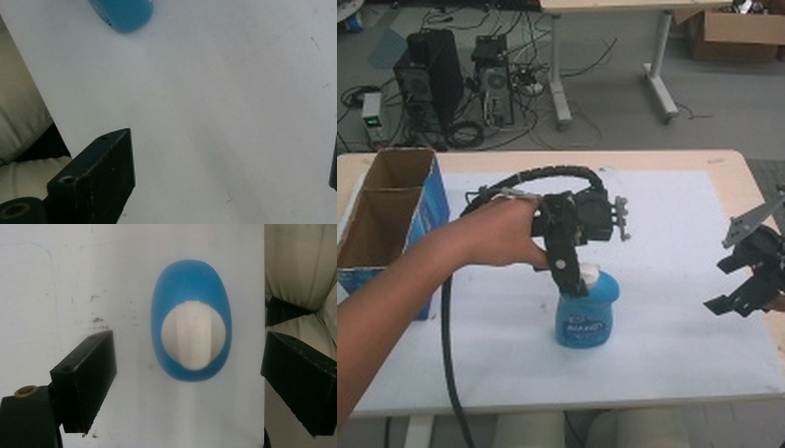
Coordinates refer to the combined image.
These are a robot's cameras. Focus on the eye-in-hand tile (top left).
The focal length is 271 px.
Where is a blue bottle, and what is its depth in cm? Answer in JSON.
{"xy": [117, 3], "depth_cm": 20.5}
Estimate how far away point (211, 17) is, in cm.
24.9
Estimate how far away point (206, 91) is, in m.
0.239
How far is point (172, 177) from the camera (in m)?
0.229
